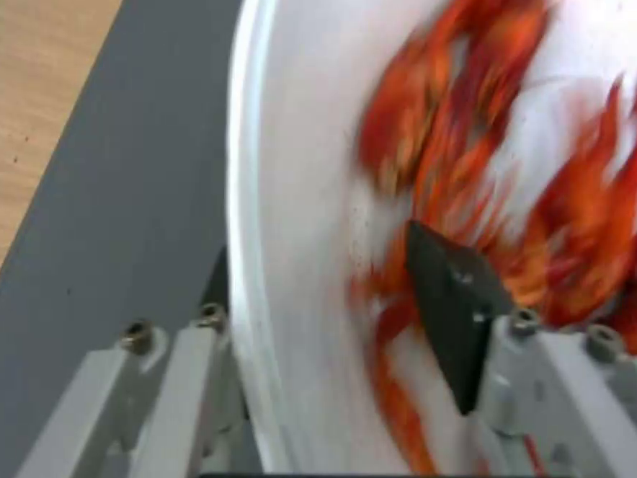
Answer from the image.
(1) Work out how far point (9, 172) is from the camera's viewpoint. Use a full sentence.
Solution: The distance from the camera to point (9, 172) is 167 mm.
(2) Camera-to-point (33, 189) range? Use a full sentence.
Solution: Along the camera's viewing axis, point (33, 189) is 166 mm out.
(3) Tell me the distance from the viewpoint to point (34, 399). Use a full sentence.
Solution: From where the picture was taken, point (34, 399) is about 136 mm away.
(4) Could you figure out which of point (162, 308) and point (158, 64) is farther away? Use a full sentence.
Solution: Of point (162, 308) and point (158, 64), the one with the larger depth is point (158, 64).
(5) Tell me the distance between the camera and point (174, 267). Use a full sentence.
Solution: The camera's distance to point (174, 267) comes out to 161 mm.
